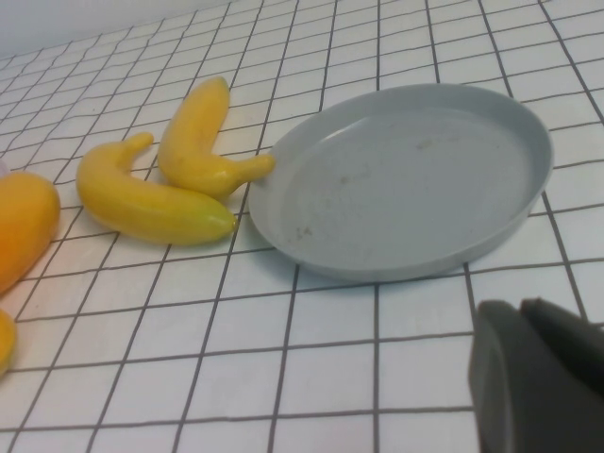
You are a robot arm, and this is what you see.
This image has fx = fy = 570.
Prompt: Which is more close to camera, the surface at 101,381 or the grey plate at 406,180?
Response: The surface at 101,381 is the nearer one.

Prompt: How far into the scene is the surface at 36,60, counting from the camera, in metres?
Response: Roughly 0.783 m from the viewpoint.

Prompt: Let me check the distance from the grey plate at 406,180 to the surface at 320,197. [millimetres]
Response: About 59 mm, straight-line.

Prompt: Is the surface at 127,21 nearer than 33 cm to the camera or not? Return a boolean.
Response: false

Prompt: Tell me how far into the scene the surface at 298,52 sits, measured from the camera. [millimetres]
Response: Depth: 580 mm.

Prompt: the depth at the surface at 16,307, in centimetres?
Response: I'd say 39.9 cm.

